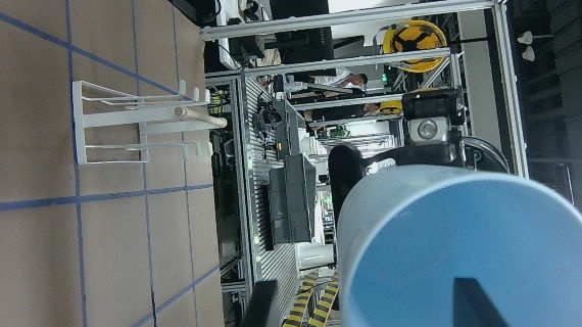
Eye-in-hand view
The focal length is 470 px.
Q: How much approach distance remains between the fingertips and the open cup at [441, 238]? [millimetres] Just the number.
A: 65
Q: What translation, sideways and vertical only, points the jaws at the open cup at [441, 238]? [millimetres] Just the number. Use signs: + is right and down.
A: [+40, +0]
